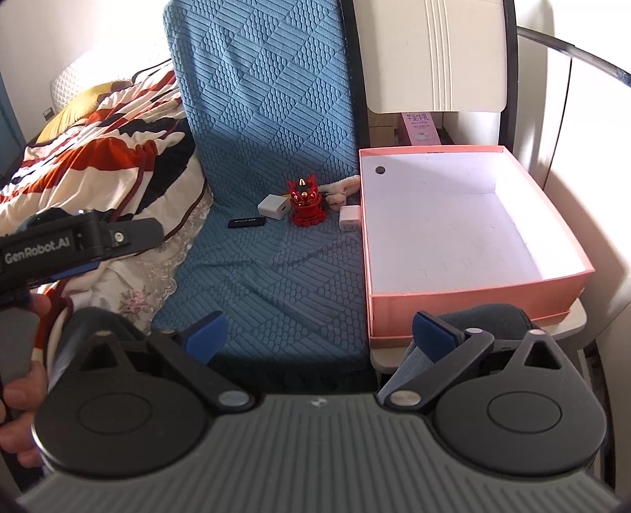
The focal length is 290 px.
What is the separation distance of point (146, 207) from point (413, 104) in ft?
1.757

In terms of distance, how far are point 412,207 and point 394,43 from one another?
313mm

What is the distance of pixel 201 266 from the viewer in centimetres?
52.4

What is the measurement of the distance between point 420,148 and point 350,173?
15.3 cm

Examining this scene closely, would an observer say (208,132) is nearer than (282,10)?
No

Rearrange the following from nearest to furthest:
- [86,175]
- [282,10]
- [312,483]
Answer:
[312,483] → [282,10] → [86,175]

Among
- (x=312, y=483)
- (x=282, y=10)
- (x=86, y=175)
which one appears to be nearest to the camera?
(x=312, y=483)

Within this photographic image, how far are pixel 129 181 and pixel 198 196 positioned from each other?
0.593ft

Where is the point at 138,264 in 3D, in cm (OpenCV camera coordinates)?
(-32.8, 2.8, 45.0)

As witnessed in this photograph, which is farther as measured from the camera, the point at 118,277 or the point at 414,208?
the point at 414,208

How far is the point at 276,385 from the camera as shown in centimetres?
42.6

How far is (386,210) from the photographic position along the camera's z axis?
542mm

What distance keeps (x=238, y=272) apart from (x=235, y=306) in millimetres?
70

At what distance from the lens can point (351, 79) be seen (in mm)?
452

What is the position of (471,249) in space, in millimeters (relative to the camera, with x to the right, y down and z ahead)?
(252, 3, 441)

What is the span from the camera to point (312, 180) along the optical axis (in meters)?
0.542

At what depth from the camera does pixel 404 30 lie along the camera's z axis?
1.263ft

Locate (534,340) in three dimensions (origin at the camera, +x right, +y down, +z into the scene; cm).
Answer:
(6.6, 2.8, 6.8)

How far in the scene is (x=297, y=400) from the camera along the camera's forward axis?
5.6cm

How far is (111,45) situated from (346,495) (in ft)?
7.089

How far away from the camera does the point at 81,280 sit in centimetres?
32.2

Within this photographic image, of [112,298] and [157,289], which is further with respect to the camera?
[157,289]

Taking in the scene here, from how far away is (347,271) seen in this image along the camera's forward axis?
0.464 m
